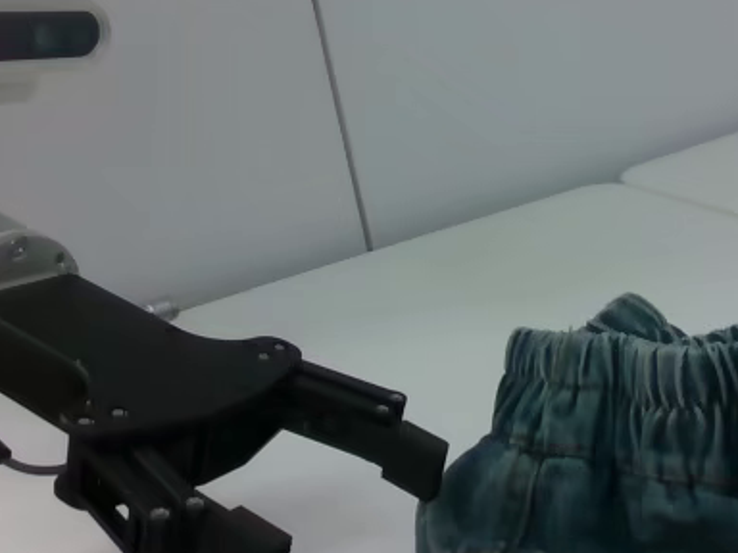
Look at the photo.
### does the point at (325, 206) sit closer to the lens than the point at (713, 327) does
Reply YES or NO.
NO.

### How far away does the point at (652, 233) sit from the point where this was shot?
74.1 cm.

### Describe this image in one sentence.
A black robot gripper is next to a blue denim garment with a gathered elastic waist on a white surface, with pale panels behind.

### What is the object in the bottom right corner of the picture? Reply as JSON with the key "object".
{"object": "denim garment with an elastic waistband"}

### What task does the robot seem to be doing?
It seems to be handling a piece of clothing.

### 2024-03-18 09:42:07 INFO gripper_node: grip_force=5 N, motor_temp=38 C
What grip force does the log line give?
5 N

### Give me the direct distance from the shorts @ (704, 527) to the point at (45, 100).
53.4 cm.

### Is the separation between the shorts @ (704, 527) and the camera under 72 cm? Reply YES or NO.
YES.

